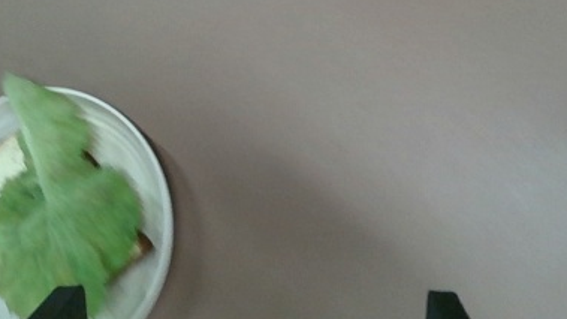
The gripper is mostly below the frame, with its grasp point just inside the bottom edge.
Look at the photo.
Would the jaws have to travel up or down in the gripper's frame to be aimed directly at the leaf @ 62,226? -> Shift down.
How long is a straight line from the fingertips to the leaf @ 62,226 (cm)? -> I estimate 27.4 cm.
